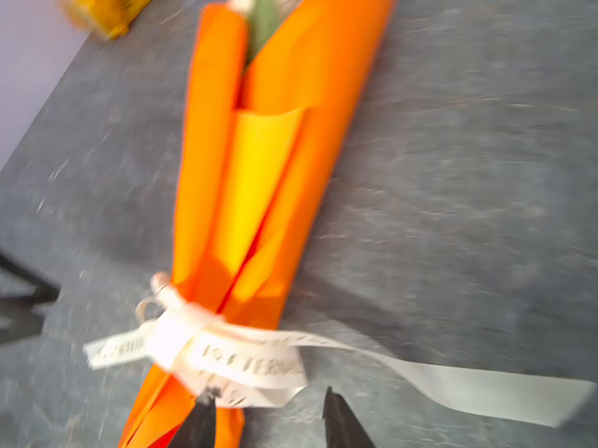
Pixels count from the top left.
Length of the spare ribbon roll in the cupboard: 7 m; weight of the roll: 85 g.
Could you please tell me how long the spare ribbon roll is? 7 m
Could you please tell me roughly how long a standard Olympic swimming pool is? 50 metres
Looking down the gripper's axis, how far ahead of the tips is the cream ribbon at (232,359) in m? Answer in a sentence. In the gripper's forward direction, the gap from the tips to the cream ribbon at (232,359) measures 0.061 metres.
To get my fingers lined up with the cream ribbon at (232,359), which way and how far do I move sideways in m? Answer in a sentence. To line the gripper up with the cream ribbon at (232,359), it needs to move 0.020 metres left.
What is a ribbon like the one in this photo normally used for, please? Tying and decorating gifts or bouquets
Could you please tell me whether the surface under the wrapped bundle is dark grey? Yes, the surface is dark grey.
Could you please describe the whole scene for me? A bundle wrapped in bright orange and yellow material lies on a dark grey, scuffed surface, tied with a pale ribbon that has printed lettering on it. One end of the ribbon trails off to the right. Dark gripper parts show at the left and bottom edges, and there is something blurry and yellow near the top left.
